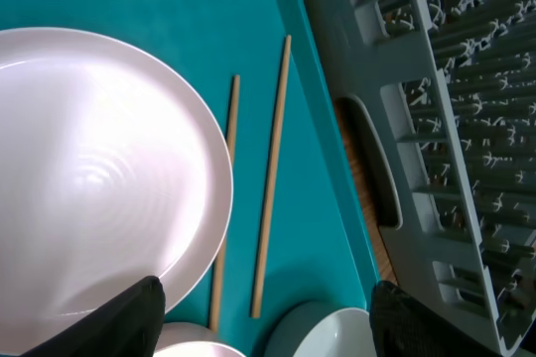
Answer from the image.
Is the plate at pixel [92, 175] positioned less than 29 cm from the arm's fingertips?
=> yes
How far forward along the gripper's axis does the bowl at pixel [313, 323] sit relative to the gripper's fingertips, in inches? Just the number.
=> 4.6
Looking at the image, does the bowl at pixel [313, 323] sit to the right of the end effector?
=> yes
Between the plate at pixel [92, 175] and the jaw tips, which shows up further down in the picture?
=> the jaw tips
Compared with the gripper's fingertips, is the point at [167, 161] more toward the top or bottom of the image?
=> top
